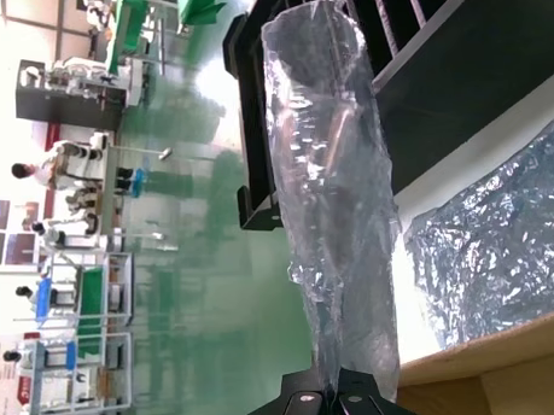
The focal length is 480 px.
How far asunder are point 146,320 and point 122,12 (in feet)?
11.845

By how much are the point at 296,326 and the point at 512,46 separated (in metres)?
2.330

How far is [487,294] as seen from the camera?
44.1 centimetres

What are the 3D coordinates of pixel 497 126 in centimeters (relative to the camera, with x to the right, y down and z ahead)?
(22.2, -8.2, 45.8)

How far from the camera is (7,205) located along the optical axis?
737.1 cm

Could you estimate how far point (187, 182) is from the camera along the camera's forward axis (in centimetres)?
482.1

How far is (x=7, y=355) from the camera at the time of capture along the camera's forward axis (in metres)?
6.529

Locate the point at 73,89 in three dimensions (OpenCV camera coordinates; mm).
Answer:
(-2851, -1653, 6751)

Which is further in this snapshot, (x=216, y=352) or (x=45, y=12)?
(x=45, y=12)

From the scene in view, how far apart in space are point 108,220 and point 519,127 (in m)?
4.787

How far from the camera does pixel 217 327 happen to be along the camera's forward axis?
12.127 feet

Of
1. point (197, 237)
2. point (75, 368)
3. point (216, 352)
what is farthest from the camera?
point (75, 368)

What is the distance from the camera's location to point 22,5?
23.829 ft

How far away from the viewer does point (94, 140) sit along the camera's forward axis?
4752 mm

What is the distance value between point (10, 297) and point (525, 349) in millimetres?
7951

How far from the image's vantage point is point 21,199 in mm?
7443

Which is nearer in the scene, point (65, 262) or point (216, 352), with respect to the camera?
point (216, 352)
